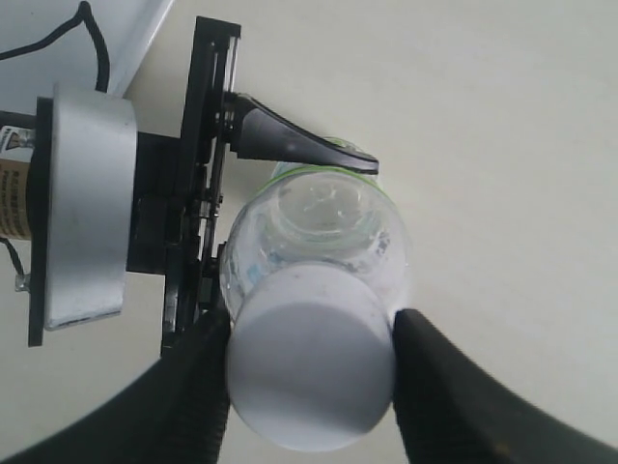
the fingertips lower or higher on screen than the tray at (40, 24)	lower
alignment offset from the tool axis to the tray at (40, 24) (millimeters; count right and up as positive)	(-193, 80)
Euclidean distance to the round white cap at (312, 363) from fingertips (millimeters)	17
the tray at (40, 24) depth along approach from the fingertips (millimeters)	277
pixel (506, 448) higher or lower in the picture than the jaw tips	lower
